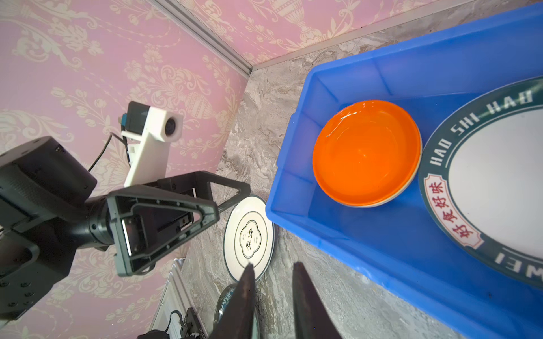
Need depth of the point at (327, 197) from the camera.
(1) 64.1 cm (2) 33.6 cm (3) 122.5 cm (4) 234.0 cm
2
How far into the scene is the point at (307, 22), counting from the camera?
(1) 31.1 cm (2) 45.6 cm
2
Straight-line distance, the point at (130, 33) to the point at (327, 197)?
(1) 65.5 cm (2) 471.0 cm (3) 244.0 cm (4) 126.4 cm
1
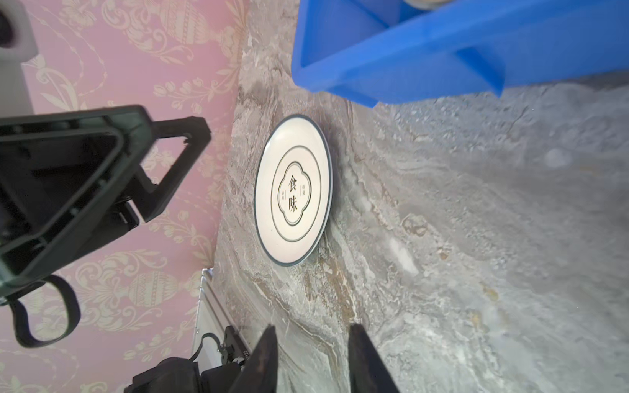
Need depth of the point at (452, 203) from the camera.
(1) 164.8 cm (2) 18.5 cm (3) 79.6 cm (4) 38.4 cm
2
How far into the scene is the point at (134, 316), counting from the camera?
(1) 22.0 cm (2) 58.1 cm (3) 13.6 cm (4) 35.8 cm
2
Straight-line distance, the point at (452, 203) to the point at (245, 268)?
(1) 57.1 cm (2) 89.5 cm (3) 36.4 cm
3
